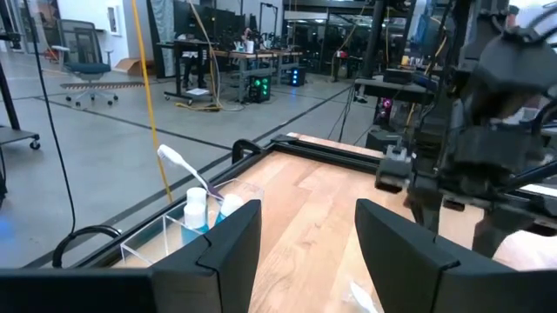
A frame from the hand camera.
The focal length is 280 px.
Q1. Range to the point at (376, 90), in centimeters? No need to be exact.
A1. Approx. 127 cm

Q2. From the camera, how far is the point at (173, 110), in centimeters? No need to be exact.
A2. Approx. 405 cm

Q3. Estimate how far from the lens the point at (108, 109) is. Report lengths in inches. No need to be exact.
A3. Approx. 152 in

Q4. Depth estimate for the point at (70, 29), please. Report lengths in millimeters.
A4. Approx. 4102 mm

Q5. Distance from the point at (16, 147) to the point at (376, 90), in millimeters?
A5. Approx. 3101 mm

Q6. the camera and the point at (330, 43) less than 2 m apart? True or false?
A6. False

